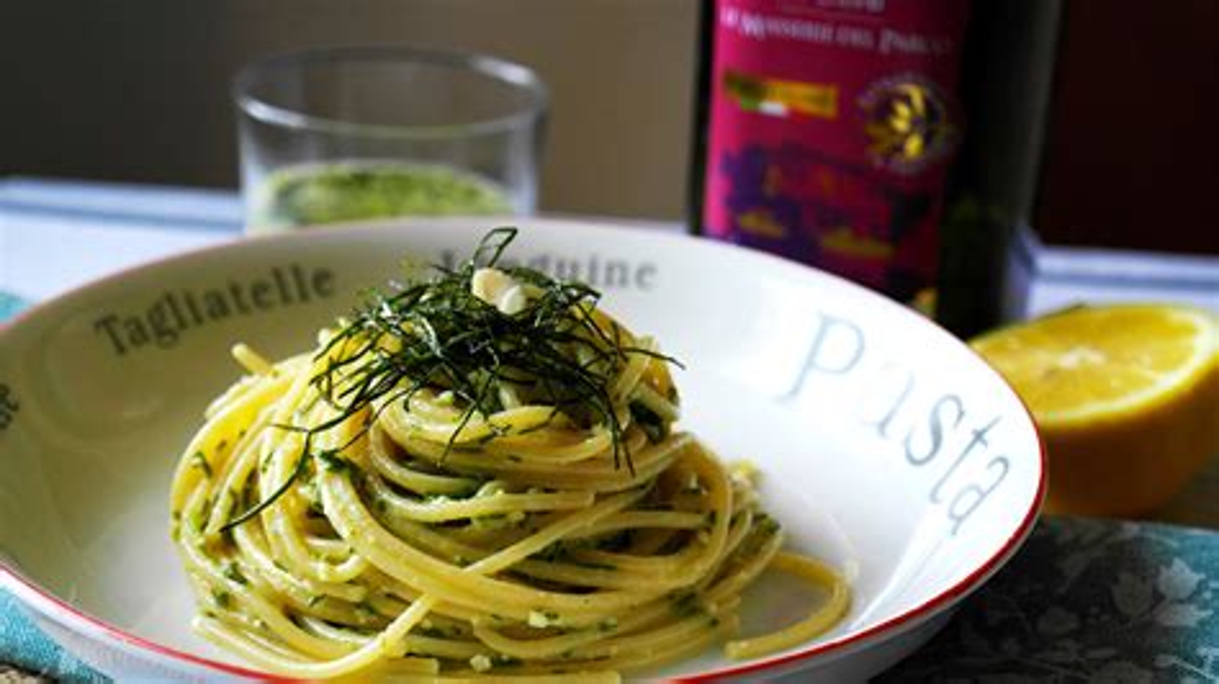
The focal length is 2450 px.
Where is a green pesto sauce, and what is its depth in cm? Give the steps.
Pixel: (374, 194)
Opposite edges: (263, 196), (502, 191)
Size in pixels = √((502 - 263)² + (196 - 191)²) = 239 px
Real size ≈ 6.4 cm
Depth = focal length · real size / size in pixels = 2450 · 6.4 / 239 = 65.6 cm
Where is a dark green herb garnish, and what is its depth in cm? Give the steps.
Pixel: (479, 353)
Opposite edges: (315, 379), (669, 358)
Size in pixels = √((669 - 315)² + (379 - 358)²) = 355 px
Real size ≈ 6.7 cm
Depth = focal length · real size / size in pixels = 2450 · 6.7 / 355 = 46.2 cm
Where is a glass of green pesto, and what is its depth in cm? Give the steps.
Pixel: (387, 135)
Opposite edges: (240, 140), (543, 129)
Size in pixels = √((543 - 240)² + (140 - 129)²) = 303 px
Real size ≈ 8.2 cm
Depth = focal length · real size / size in pixels = 2450 · 8.2 / 303 = 66.3 cm
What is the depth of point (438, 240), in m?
0.56
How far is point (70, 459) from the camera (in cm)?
49.1
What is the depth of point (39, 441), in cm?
48.6
